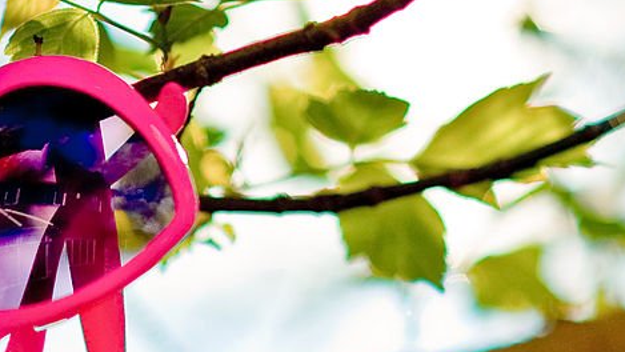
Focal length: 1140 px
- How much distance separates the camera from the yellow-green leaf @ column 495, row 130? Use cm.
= 29.6
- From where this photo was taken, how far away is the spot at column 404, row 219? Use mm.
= 292
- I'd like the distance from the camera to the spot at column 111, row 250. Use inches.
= 10.5
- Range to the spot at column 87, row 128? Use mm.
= 260
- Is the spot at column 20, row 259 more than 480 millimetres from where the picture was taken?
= No.
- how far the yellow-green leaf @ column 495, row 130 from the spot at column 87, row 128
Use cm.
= 10.3
